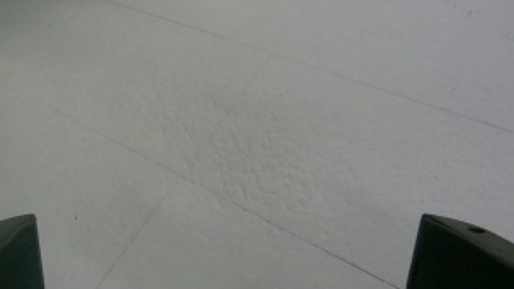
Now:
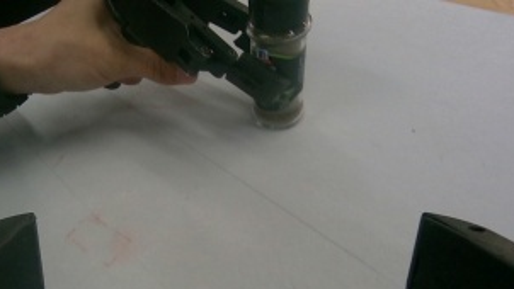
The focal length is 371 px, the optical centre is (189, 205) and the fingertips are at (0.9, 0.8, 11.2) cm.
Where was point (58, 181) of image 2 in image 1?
out of view
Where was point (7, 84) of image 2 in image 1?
out of view
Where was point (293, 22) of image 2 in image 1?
out of view
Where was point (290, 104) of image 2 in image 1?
out of view
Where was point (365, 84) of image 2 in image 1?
out of view
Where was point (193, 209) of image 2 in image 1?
[57, 33]
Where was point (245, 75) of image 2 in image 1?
out of view
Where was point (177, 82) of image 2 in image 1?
out of view
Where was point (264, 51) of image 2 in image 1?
out of view
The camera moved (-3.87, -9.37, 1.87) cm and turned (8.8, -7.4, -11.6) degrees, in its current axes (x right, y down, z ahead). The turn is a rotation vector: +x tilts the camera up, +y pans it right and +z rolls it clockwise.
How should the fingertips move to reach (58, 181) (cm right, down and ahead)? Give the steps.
Same point in image 1: out of view, so can't triangulate
Estimated depth: about 29.8 cm
Right of the camera = (x - centre x) * depth / focal length = (58 - 189) * 29.8 / 371 = -10.5 cm
Down from the camera = (y - centre y) * depth / focal length = (181 - 205) * 29.8 / 371 = -1.9 cm
Offset = (right, down, depth) - fingertips = (-10.5, -1.9, 29.8) - (0.9, 0.8, 11.2) = (-11.4, -2.7, 18.6) cm
Between the fingers? no
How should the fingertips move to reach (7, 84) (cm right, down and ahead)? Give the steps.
Same point in image 1: out of view, so can't triangulate
Estimated depth: about 26.9 cm
Right of the camera: about -13.3 cm
Down from the camera: about -8.9 cm
Offset = (right, down, depth) - fingertips = (-13.3, -8.9, 26.9) - (0.9, 0.8, 11.2) = (-14.2, -9.7, 15.7) cm
Between the fingers? no
